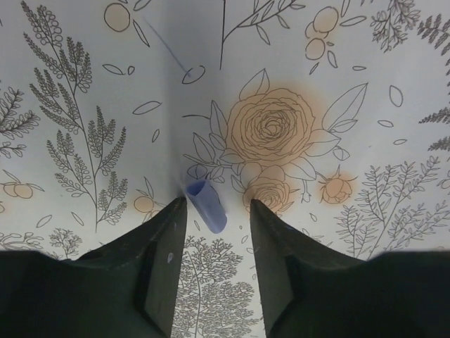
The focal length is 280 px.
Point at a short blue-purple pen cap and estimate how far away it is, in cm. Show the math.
Position in the image: (207, 205)
Edge pixels: (198, 212), (219, 199)
Apparent size = √((219 − 198)² + (212 − 199)²) = 25 px
Actual size ≈ 1.3 cm
Depth = focal length × actual size / apparent size = 280 × 1.3 / 25 = 14.6 cm
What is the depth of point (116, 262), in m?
0.066
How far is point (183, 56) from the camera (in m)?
0.107
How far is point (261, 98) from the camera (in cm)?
11.9
